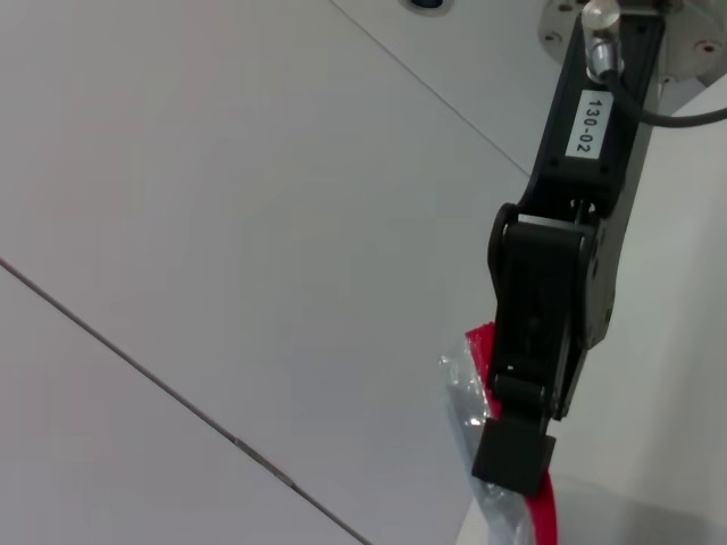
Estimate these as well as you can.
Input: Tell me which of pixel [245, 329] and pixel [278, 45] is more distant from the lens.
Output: Pixel [278, 45].
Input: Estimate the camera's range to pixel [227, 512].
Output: 41.2 centimetres.
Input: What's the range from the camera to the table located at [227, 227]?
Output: 46.9 centimetres.
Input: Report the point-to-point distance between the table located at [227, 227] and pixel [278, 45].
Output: 16.0 centimetres.
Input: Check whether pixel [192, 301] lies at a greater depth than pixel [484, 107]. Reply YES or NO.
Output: NO.
